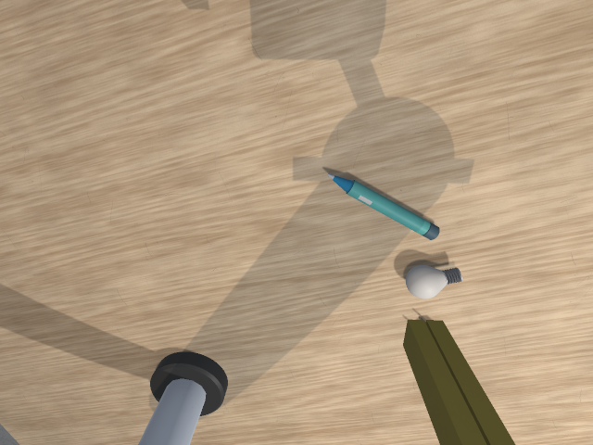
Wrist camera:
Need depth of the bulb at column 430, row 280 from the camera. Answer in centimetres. 27.0 cm
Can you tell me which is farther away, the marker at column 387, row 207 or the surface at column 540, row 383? the surface at column 540, row 383
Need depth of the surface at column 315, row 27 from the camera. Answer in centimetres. 22.3 cm
